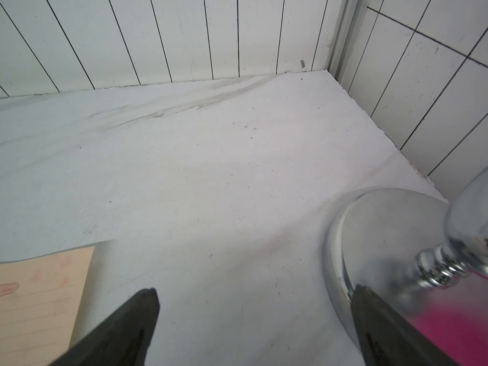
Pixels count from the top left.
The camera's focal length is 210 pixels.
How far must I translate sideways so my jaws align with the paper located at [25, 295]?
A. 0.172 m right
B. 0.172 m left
B. 0.172 m left
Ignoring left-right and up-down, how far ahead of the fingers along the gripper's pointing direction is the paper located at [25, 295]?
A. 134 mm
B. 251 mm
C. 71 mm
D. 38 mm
D. 38 mm
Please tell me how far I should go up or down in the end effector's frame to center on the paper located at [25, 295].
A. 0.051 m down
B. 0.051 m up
A. 0.051 m down
